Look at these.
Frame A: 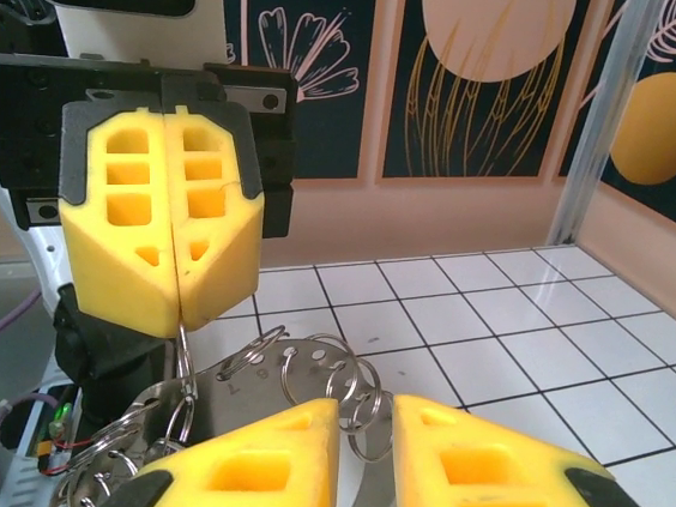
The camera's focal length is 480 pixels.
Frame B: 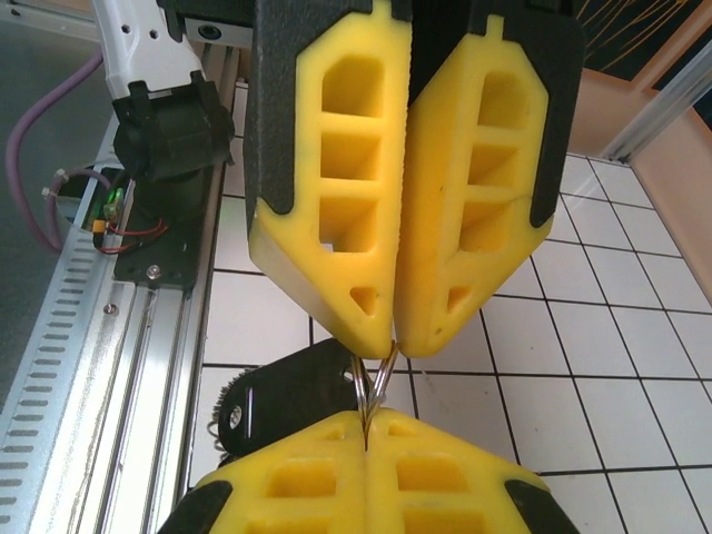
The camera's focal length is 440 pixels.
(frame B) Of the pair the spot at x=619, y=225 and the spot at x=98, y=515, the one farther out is the spot at x=619, y=225.
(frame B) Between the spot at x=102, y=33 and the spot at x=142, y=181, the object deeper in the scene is the spot at x=142, y=181.
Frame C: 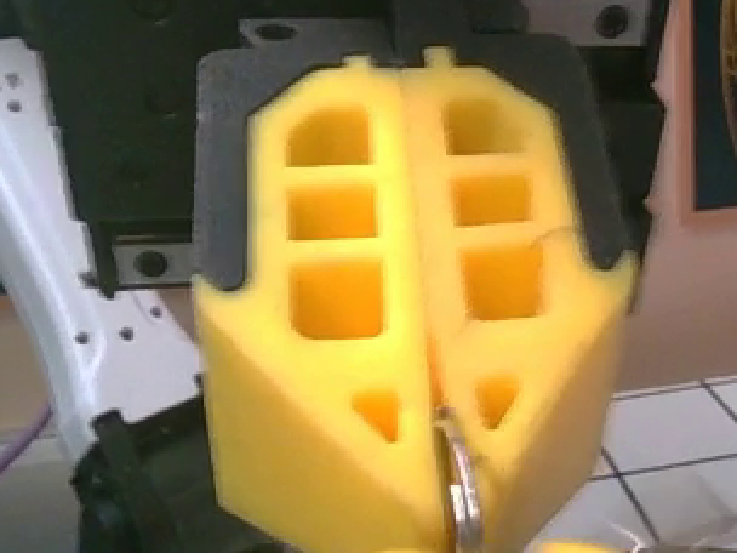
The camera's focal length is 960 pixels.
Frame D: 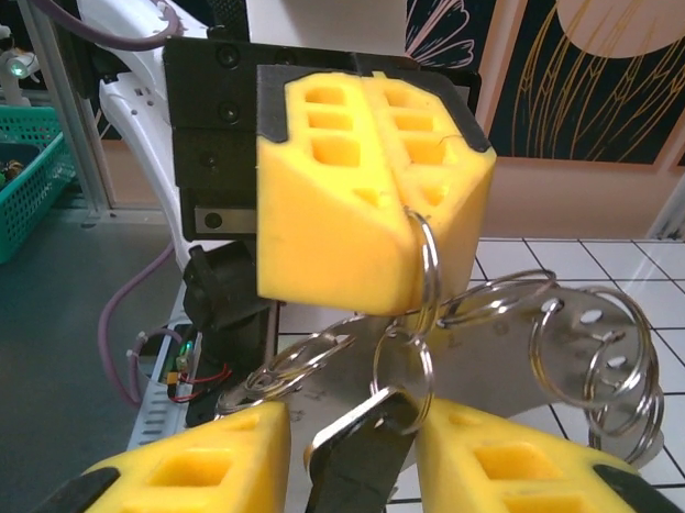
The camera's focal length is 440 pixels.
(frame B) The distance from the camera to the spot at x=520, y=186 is 86 mm.
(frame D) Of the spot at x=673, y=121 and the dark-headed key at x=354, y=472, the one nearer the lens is the dark-headed key at x=354, y=472.
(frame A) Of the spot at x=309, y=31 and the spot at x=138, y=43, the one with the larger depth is the spot at x=309, y=31.
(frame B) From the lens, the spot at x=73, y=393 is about 342 mm away.
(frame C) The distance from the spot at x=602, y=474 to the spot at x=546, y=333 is 538 mm.
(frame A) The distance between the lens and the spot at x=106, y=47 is 160 mm.
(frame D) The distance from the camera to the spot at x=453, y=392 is 96 mm.
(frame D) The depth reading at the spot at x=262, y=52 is 122 mm.
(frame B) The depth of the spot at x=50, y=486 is 307 mm.
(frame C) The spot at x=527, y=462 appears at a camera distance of 99 mm.
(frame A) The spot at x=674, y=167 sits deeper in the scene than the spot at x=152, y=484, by 652 mm.
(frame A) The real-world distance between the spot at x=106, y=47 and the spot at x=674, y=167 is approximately 823 mm.
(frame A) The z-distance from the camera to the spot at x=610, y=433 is 495 mm.
